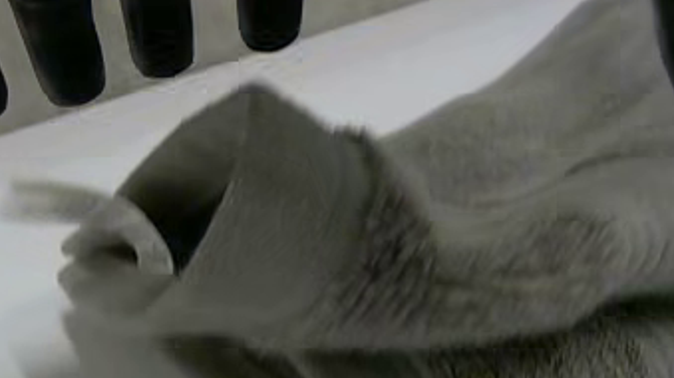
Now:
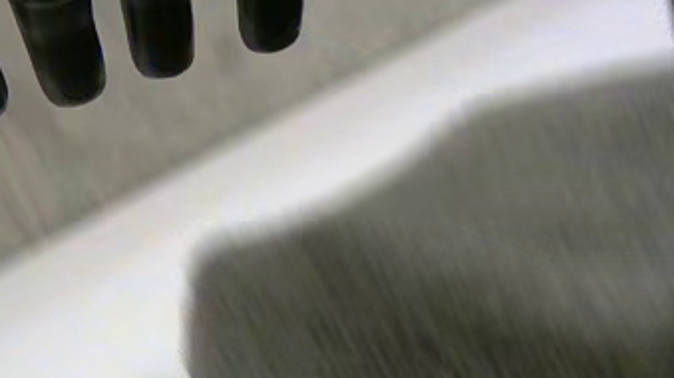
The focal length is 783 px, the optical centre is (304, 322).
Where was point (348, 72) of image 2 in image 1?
[385, 8]
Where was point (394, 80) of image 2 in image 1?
[426, 22]
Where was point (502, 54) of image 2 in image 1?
[530, 15]
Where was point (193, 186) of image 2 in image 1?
[222, 87]
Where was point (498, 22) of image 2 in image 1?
out of view
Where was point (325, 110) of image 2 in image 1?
[356, 39]
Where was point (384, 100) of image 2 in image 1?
[413, 39]
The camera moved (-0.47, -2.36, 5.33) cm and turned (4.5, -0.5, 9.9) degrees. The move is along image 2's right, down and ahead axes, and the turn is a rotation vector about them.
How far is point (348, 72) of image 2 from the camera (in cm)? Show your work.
Same point in image 1: (385, 8)
Lens distortion: small
With the camera's turn undone = (385, 8) rotated by (-4.5, 0.5, -9.9) degrees = (341, 67)
Shift in x = 341 - 348 = -7 px, too small to triangulate
Estimated depth ≈ 72.8 cm
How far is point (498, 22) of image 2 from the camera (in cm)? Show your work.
Same point in image 1: out of view, so can't triangulate
Estimated depth ≈ 74.2 cm
